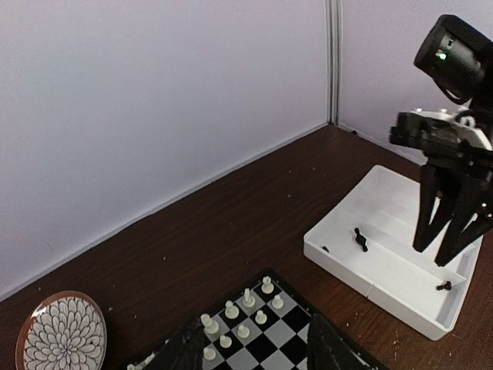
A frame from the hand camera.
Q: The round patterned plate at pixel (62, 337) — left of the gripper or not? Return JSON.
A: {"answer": true}
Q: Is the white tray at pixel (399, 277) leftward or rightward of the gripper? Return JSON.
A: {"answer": "right"}
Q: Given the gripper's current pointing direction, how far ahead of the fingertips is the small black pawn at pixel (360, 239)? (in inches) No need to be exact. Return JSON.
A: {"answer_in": 11}
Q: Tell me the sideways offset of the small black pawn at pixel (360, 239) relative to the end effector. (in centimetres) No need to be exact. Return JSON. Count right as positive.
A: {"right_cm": 18}
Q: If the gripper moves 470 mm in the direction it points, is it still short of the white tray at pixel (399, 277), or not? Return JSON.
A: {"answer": false}
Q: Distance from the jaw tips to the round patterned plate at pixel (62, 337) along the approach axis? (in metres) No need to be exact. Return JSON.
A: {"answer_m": 0.12}
